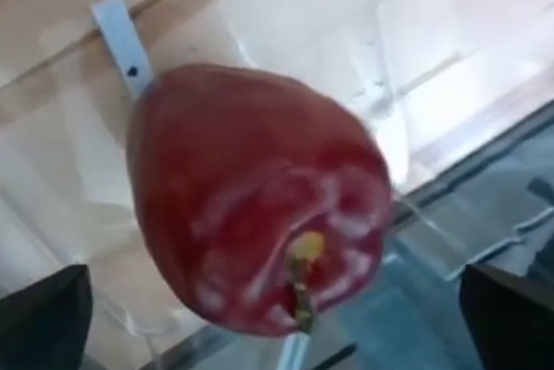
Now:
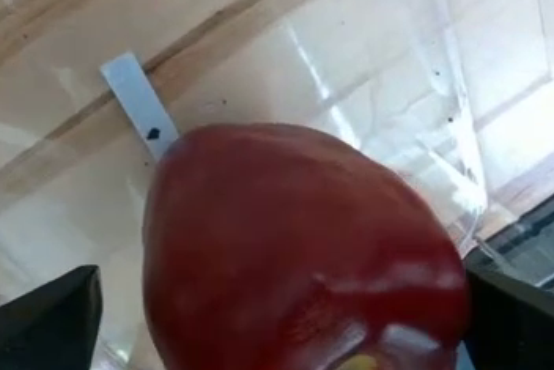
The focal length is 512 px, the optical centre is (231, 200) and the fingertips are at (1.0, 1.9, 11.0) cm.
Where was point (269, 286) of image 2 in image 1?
[246, 170]
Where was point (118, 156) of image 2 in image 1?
[99, 90]
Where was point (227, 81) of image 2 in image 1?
[198, 31]
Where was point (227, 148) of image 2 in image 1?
[206, 79]
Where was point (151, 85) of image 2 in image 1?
[135, 28]
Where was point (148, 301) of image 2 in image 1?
[140, 197]
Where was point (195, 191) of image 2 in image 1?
[180, 105]
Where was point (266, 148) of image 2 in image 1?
[240, 79]
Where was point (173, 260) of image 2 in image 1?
[164, 159]
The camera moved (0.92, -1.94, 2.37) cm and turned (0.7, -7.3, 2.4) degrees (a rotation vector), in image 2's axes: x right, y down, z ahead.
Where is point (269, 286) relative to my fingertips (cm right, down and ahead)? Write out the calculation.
Match in image 1: (246, 170)
Lens distortion: small
With the camera's turn undone = (246, 170) rotated by (-0.7, 7.3, -2.4) degrees = (311, 174)
Disparity in y = 174 − 286 = -112 px
Pixels from centre = 174 − 200 = -26 px
Depth = (focal length × move down − pixels from centre × move ahead) / disparity = (512 × (-1.94) − (-26) × 2.37) / (-112) = (-993.28 − (-61.62)) / (-112) = -931.66 / (-112) = 8.3 cm
Right of the camera = (x − centre x) × depth / focal length = (269 − 231) × 8.3 / 512 = 0.6 cm
Down from the camera = (y − centre y) × depth / focal length = (286 − 200) × 8.3 / 512 = 1.4 cm
Offset = (right, down, depth) − fingertips = (0.6, 1.4, 8.3) − (1.0, 1.9, 11.0) = (-0.4, -0.5, -2.7) cm
Would closing now pinch that exact spot? maybe
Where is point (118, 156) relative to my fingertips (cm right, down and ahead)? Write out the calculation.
Match in image 1: (99, 90)
Lens distortion: small
With the camera's turn undone = (99, 90) rotated by (-0.7, 7.3, -2.4) degrees = (163, 103)
Disparity in y = 103 − 156 = -53 px
Pixels from centre = 103 − 200 = -97 px
Depth = (focal length × move down − pixels from centre × move ahead) / disparity = (512 × (-1.94) − (-97) × 2.37) / (-53) = (-993.28 − (-229.89)) / (-53) = -763.39 / (-53) = 14.4 cm
Right of the camera = (x − centre x) × depth / focal length = (118 − 231) × 14.4 / 512 = -3.2 cm
Down from the camera = (y − centre y) × depth / focal length = (156 − 200) × 14.4 / 512 = -1.2 cm
Offset = (right, down, depth) − fingertips = (-3.2, -1.2, 14.4) − (1.0, 1.9, 11.0) = (-4.2, -3.1, 3.4) cm
Would closing now pinch that exact spot? no
